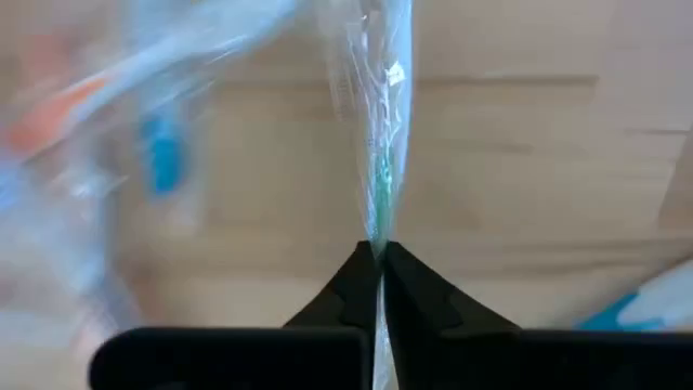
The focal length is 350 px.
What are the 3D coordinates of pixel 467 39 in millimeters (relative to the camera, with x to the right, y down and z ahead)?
(34, -44, 98)

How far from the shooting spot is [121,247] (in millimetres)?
133

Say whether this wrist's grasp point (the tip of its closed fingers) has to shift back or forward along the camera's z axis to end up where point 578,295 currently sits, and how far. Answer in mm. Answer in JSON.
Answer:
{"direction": "forward", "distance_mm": 22}

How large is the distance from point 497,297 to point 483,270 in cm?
1.4

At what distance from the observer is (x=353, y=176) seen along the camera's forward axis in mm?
117

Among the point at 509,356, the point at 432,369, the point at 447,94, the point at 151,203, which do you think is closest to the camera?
the point at 509,356

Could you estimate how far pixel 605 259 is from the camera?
124 millimetres

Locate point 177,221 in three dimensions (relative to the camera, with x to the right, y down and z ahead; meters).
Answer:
(-0.062, 0.009, 0.128)

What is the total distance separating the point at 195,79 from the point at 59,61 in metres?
0.04

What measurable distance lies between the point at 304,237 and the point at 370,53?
0.217 ft

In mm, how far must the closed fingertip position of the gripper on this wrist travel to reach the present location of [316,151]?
39

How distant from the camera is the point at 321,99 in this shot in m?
0.11

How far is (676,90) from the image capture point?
0.330 feet

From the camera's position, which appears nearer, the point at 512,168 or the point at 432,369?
the point at 432,369

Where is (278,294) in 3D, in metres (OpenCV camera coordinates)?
(-0.027, 0.039, 0.139)

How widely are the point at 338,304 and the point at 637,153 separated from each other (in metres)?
0.11

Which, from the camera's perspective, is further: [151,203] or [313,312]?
[151,203]

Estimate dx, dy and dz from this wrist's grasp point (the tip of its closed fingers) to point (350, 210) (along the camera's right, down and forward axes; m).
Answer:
(-0.009, -0.013, 0.013)

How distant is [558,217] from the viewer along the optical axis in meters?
0.12

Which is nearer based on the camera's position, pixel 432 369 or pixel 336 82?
pixel 432 369

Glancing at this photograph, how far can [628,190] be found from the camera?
0.11m

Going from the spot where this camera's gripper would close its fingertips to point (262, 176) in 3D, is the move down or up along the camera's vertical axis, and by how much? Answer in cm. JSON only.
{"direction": "up", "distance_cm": 2.5}

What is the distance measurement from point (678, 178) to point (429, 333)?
108mm

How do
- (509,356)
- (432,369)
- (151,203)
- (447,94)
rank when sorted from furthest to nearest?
(151,203), (447,94), (432,369), (509,356)

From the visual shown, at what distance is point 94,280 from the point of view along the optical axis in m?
0.14

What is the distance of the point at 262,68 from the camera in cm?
10.4

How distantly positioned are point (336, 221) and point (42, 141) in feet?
0.34
